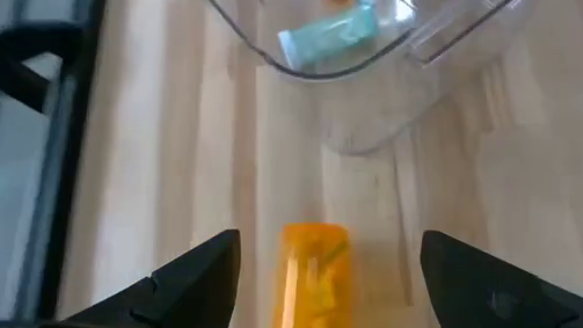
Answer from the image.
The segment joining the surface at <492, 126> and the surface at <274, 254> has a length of 148 mm.
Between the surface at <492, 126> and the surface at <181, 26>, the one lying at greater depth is the surface at <181, 26>.
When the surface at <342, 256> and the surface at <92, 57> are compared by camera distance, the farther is the surface at <92, 57>.
